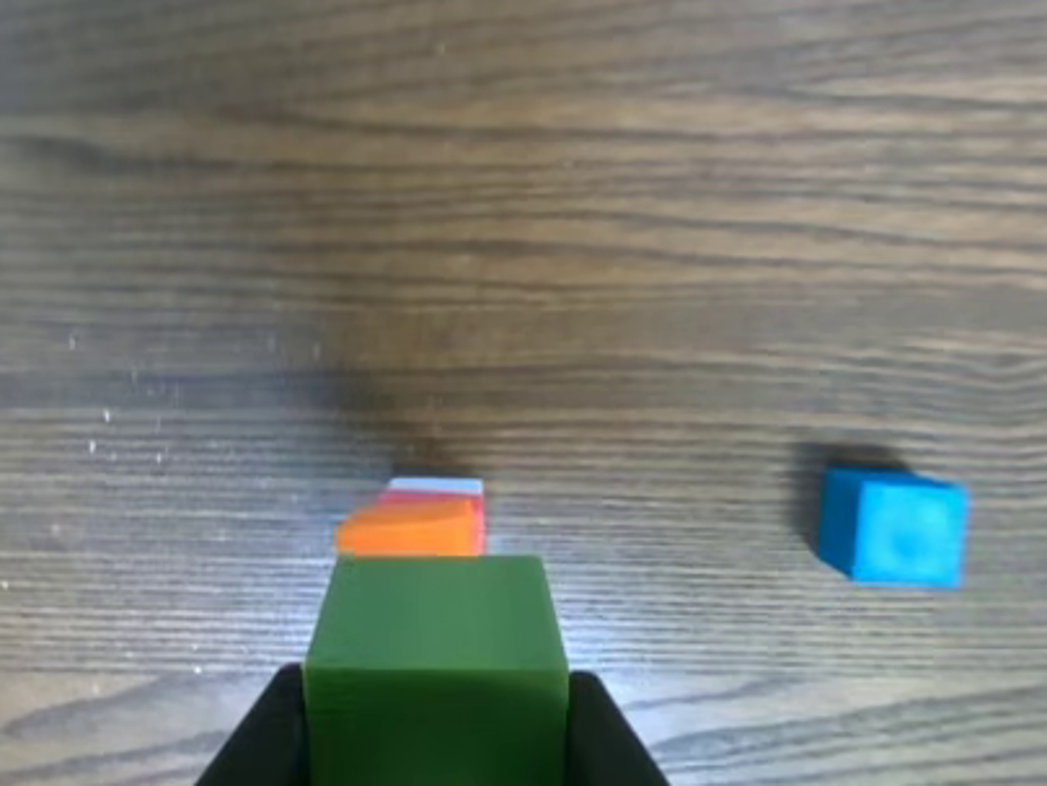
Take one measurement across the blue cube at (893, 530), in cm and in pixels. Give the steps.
Physical size ≈ 2.9 cm
Edges: (889, 582), (899, 472)
Apparent size = √((899 − 889)² + (582 − 472)²) = 110 px
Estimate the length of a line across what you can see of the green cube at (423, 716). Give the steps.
Physical size ≈ 2.5 cm
Edges: (308, 716), (564, 716)
Apparent size = 564 − 308 = 256 px
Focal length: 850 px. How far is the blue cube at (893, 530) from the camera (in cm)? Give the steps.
Depth = focal length × physical size ÷ apparent size = 850 × 2.9 ÷ 110 = 22.4 cm
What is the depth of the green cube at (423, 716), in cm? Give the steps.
Depth = focal length × physical size ÷ apparent size = 850 × 2.5 ÷ 256 = 8.3 cm
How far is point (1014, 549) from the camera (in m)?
0.24
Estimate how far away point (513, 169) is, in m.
0.23
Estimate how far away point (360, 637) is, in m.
0.09
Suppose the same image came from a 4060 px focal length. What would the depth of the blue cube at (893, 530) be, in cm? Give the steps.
Depth = focal length × physical size ÷ apparent size = 4060 × 2.9 ÷ 110 = 107.0 cm
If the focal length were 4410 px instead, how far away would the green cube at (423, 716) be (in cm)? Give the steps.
Depth = focal length × physical size ÷ apparent size = 4410 × 2.5 ÷ 256 = 43.1 cm
